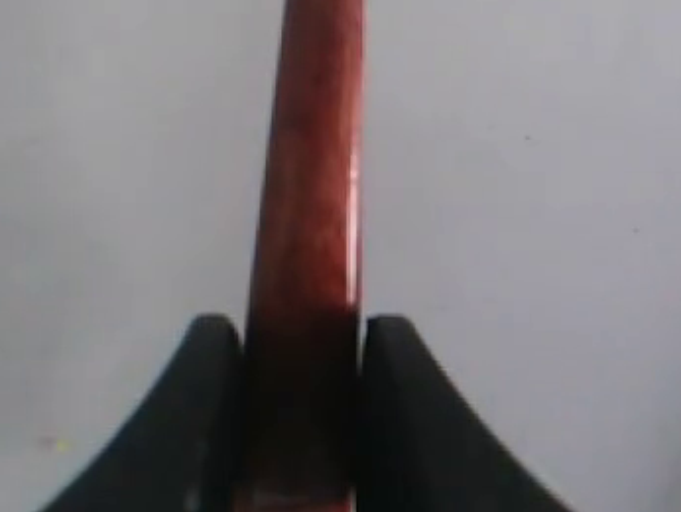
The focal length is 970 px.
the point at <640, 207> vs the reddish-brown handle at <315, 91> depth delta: 0.041 m
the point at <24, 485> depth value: 0.154 m
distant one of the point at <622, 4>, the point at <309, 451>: the point at <622, 4>
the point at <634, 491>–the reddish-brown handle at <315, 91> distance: 0.093 m
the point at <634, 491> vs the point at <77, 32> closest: the point at <77, 32>
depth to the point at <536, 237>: 0.150 m
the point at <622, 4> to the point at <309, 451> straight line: 0.081 m
